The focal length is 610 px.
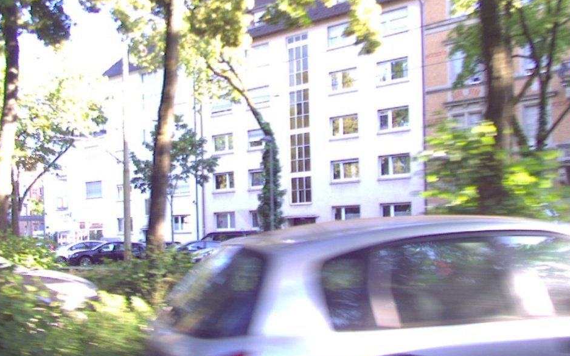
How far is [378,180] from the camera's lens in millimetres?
36709

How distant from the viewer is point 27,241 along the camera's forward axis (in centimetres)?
518

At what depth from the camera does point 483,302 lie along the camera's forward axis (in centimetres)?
320

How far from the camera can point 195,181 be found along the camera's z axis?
44.7 meters

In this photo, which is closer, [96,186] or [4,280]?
[4,280]

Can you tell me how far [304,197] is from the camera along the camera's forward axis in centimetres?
3966

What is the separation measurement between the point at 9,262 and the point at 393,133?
32102 mm

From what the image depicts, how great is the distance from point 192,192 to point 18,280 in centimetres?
4005

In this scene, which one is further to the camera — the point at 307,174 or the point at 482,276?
the point at 307,174

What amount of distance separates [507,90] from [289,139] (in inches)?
1320

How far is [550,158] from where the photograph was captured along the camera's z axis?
7.55 metres

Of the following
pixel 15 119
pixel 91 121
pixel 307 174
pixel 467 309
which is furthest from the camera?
pixel 307 174

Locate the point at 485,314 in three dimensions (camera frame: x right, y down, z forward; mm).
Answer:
(1034, 697, 3194)

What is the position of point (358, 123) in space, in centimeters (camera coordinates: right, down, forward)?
(437, -313, 3766)

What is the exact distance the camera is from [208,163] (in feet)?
95.8

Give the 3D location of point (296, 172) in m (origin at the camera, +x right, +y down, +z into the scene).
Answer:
(0.68, -0.28, 39.99)

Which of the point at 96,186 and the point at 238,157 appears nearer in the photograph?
the point at 238,157

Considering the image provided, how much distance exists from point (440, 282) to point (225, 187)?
43.9m

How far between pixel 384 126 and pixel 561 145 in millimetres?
32604

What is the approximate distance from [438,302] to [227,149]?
133 ft

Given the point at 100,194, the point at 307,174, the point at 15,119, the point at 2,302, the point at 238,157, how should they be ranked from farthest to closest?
1. the point at 100,194
2. the point at 238,157
3. the point at 307,174
4. the point at 15,119
5. the point at 2,302

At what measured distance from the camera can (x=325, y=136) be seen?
3891 centimetres

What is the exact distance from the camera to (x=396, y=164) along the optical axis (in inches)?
1626
